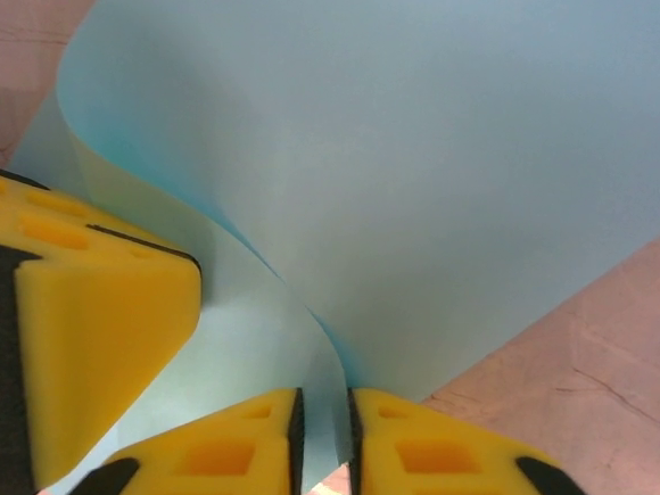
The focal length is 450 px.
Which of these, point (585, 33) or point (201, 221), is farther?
point (201, 221)

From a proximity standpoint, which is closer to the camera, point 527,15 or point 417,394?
point 527,15

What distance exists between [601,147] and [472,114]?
0.068ft

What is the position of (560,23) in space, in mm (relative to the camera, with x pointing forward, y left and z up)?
(68, -35, 34)

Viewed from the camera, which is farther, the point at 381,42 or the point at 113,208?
the point at 113,208

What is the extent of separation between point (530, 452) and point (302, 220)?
0.053 m

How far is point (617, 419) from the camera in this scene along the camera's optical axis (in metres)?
0.084

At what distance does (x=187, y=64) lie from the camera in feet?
0.270

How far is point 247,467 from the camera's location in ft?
0.227

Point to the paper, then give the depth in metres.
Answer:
(415, 162), 0.078 metres

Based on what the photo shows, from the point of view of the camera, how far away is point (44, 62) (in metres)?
0.088

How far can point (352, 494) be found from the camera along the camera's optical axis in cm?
9.3

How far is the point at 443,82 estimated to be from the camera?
0.242 feet

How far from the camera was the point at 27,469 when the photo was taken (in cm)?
6.1

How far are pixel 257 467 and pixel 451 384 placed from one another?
44mm

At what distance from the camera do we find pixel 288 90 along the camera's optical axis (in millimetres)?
80

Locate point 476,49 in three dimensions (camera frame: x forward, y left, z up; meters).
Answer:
(0.071, -0.023, 0.032)
